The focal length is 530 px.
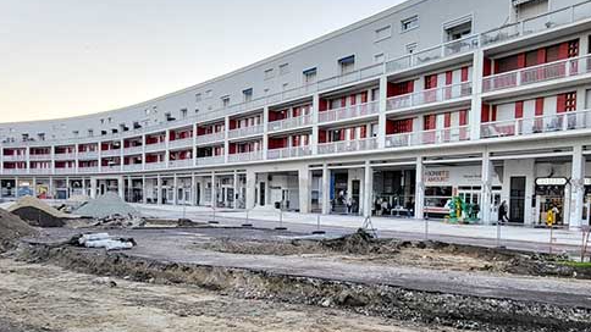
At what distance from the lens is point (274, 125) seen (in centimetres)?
5373

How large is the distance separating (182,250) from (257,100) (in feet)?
129

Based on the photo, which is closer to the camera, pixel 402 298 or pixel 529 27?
pixel 402 298

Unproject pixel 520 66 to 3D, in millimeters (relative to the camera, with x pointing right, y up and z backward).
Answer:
(13915, 6059, -31997)

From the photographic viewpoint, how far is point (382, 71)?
1593 inches

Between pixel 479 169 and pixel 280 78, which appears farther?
pixel 280 78

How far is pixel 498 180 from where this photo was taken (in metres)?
33.6

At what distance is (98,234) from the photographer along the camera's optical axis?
22.0m

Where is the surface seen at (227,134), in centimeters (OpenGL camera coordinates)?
(-725, 317, -6147)

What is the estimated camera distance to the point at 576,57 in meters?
27.5

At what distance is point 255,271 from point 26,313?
16.4ft

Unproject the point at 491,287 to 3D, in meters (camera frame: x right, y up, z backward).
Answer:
(4.41, -2.72, -11.16)

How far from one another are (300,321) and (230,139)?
175 ft

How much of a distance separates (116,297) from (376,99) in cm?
3403

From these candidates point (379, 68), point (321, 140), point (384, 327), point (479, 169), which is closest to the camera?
point (384, 327)

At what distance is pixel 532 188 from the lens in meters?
31.6

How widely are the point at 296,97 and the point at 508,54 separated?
22643 mm

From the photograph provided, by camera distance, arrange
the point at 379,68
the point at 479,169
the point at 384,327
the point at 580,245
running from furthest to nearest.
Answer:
the point at 379,68
the point at 479,169
the point at 580,245
the point at 384,327

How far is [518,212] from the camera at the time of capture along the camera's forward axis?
32.6 metres

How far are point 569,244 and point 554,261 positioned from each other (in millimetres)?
6672

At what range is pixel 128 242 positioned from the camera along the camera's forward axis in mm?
20972

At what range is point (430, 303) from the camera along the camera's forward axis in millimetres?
10013

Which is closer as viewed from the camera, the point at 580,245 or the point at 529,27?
the point at 580,245
